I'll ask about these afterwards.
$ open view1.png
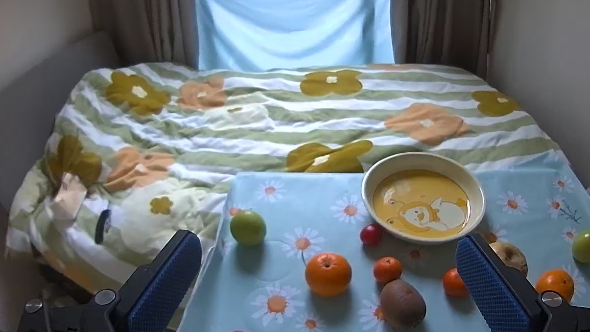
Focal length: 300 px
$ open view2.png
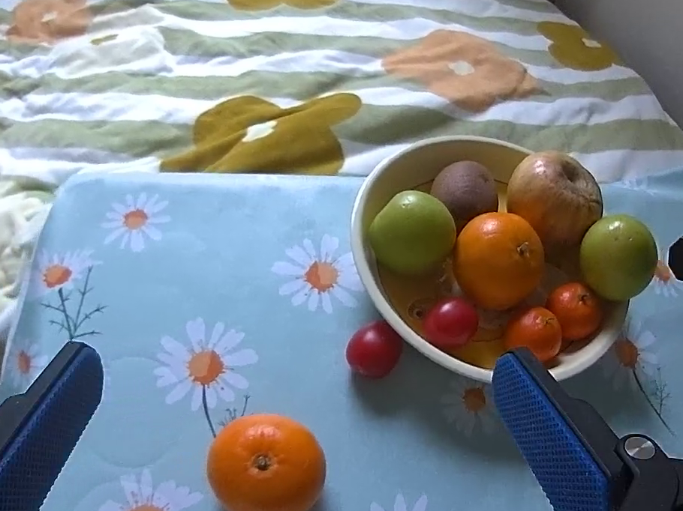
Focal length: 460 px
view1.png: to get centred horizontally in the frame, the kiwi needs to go left.
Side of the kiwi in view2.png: right.
